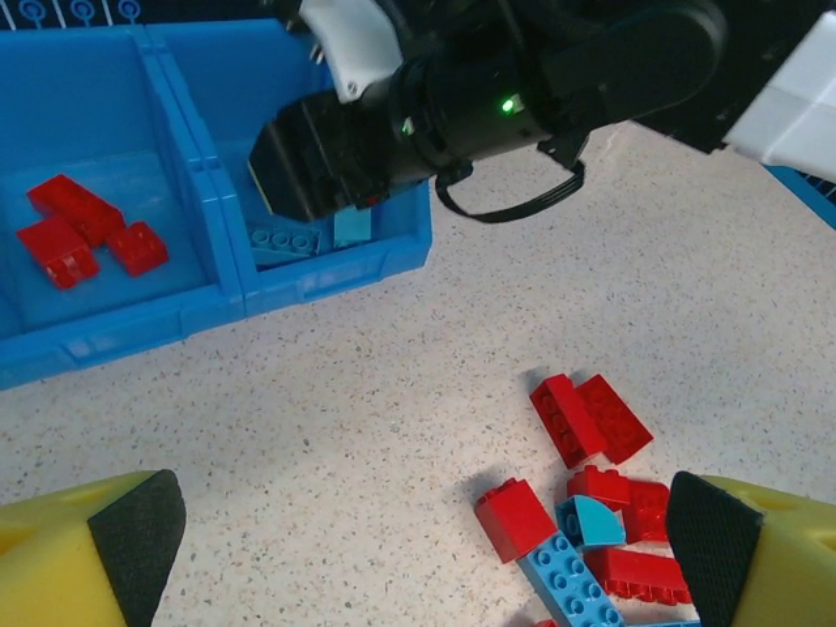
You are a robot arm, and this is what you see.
[request] What is the projected distance from the fingertips to the light blue brick located at (591, 525) along the approach direction?
(A) 247 mm
(B) 165 mm
(C) 370 mm
(D) 554 mm
[reply] B
[request] Is the light blue brick located at (591, 525) positioned to the left or right of the gripper in this frame?
(A) right
(B) left
[reply] A
[request] Should the arm shift up or down, in the image from its camera, to be aimed at the light blue brick located at (591, 525)?
(A) up
(B) down
[reply] B
